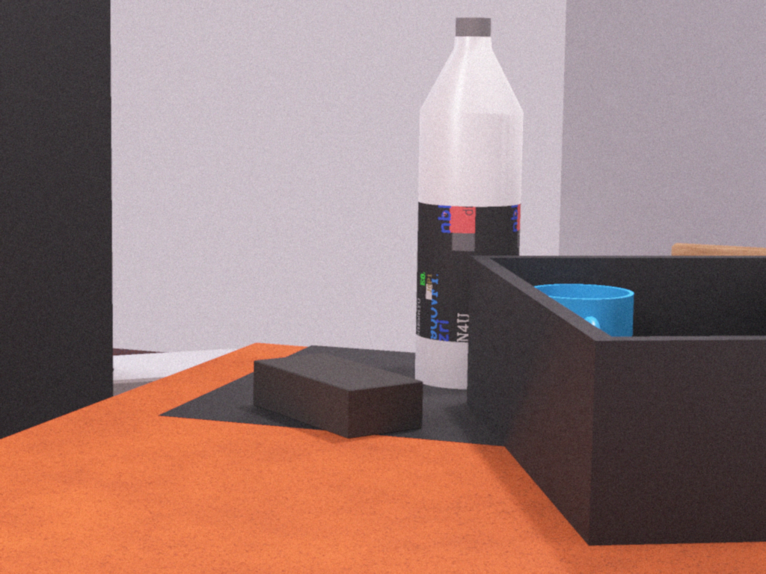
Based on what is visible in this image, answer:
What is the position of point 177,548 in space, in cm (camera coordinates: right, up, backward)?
(-11.6, -14.8, -93.7)

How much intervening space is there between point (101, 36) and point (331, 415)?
0.572 m

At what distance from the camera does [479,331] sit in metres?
1.291

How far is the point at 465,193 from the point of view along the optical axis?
1.376m

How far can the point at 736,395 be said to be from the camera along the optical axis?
952mm

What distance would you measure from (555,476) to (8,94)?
684mm

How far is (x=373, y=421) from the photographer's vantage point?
122.1cm

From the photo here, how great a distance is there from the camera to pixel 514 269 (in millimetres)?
1323

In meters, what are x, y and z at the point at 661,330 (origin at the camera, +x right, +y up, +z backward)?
(0.226, -0.036, -1.345)

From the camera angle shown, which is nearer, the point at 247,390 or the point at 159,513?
the point at 159,513

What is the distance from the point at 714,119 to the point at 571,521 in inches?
183.53

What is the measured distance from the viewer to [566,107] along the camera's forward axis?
636.7cm

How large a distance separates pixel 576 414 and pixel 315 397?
0.309 metres

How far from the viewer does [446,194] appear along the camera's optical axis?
1381 millimetres

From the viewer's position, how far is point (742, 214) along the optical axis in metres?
5.377

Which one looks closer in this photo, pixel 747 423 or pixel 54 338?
pixel 747 423

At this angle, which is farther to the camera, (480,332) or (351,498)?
(480,332)
